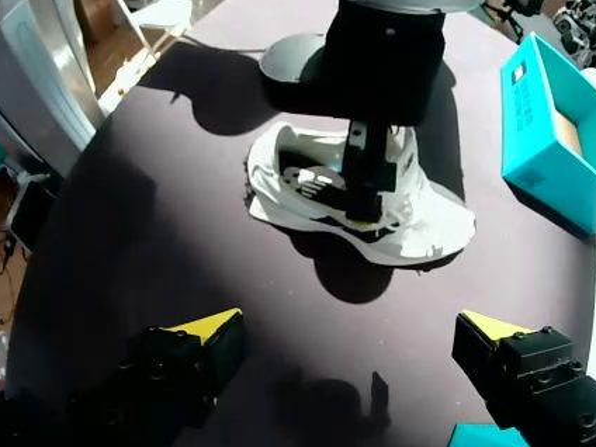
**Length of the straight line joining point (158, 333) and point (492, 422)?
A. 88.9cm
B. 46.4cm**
B

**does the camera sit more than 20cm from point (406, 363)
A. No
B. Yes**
B

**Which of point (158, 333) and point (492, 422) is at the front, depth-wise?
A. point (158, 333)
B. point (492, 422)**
A

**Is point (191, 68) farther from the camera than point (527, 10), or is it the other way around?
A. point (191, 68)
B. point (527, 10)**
B

